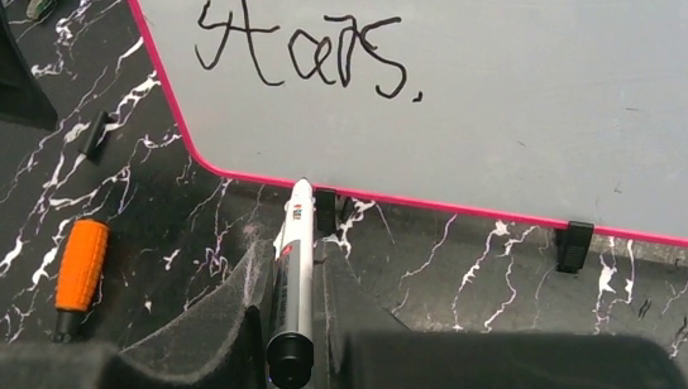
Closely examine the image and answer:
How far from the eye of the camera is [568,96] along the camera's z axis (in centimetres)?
25.8

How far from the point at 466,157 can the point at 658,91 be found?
9.6cm

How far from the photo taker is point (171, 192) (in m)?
0.41

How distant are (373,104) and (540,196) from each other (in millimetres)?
106

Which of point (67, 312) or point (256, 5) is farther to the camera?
point (67, 312)

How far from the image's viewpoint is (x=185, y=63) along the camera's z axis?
31.7 cm

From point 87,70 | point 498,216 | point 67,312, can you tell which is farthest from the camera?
point 87,70

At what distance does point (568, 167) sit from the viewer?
287mm

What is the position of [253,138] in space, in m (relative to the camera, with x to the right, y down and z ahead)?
(-0.057, -0.036, 0.345)

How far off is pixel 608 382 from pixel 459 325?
30.4 centimetres

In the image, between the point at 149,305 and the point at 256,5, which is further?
the point at 149,305

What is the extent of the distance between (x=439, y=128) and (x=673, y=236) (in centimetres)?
13.8

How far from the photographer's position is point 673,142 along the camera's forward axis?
257mm

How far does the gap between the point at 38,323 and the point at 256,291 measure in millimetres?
350

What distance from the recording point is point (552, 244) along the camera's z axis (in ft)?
1.10

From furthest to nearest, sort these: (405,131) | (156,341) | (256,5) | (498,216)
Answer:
(498,216)
(405,131)
(256,5)
(156,341)

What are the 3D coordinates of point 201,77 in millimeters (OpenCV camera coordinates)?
(-84, -69, 321)

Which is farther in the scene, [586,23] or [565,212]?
[565,212]

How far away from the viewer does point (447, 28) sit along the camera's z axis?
0.25m

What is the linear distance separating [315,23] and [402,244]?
15.2cm

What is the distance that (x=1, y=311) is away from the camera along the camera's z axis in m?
0.39

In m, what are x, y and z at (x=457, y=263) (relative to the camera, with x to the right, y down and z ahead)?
(0.070, 0.042, 0.342)

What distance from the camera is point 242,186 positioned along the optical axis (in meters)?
0.40
